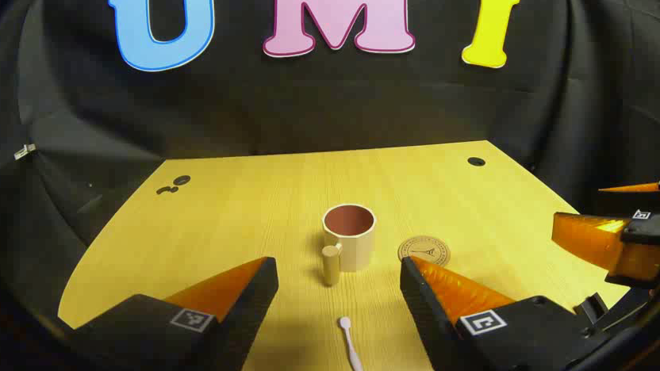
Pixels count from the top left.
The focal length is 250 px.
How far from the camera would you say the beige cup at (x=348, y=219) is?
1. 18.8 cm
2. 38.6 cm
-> 2
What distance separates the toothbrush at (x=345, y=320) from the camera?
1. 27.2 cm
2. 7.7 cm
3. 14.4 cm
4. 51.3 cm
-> 1
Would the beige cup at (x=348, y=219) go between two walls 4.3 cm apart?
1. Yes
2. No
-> 2
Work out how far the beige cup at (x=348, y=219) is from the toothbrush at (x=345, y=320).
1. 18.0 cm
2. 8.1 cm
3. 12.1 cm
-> 1
